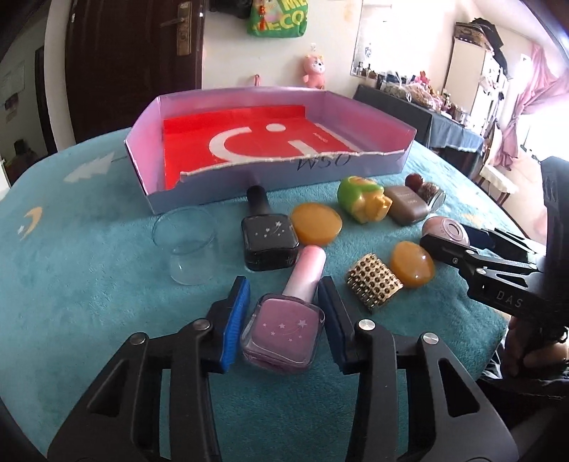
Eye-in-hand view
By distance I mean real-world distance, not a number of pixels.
The distance from the point at <343, 50> to the point at <239, 131> is 140 centimetres.
In the comparison between the point at <286, 247> and the point at <343, 50>, the closer to the camera is the point at <286, 247>.
The distance from the camera to the point at <239, 131> is 31 centimetres.
In camera coordinates, the point at <323, 304> has a depth of 10 centimetres.
In the real scene, the point at <323, 304> and the point at <395, 68> are separated by 202 centimetres, point to point.
Seen from the camera, the point at <395, 68> lies at a depth of 128 centimetres.
